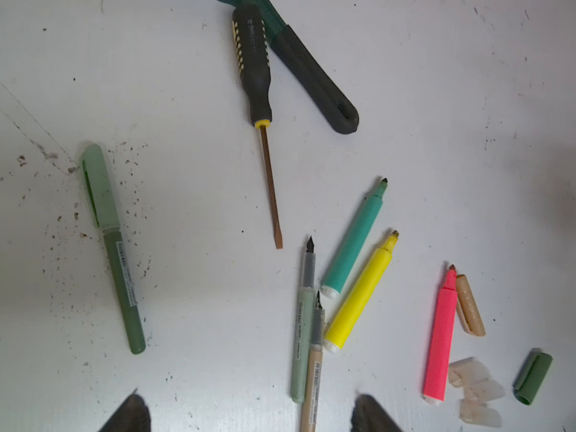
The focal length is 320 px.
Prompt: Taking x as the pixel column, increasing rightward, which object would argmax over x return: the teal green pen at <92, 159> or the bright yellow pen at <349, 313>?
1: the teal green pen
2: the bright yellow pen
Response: 2: the bright yellow pen

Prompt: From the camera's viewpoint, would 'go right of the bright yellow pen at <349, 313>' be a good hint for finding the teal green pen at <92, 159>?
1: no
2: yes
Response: 1: no

